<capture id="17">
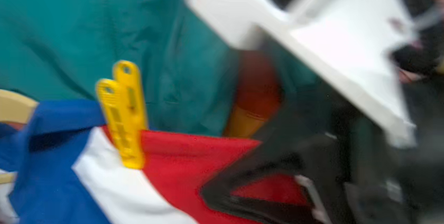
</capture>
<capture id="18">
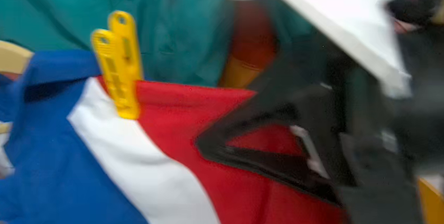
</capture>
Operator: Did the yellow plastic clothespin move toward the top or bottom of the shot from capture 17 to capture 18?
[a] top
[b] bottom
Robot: [a]
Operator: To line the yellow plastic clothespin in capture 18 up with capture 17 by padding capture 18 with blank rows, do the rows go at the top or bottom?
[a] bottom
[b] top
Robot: [b]
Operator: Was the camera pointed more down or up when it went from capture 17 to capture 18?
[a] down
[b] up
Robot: [a]
